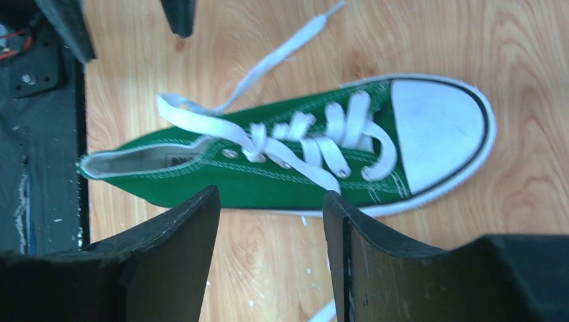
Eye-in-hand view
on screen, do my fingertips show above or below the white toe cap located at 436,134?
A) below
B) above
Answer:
A
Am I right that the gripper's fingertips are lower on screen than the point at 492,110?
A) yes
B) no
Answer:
A
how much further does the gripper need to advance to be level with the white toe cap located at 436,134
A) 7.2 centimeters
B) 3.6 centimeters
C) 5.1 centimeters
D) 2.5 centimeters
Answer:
B
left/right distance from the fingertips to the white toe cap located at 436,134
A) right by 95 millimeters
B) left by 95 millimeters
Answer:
A
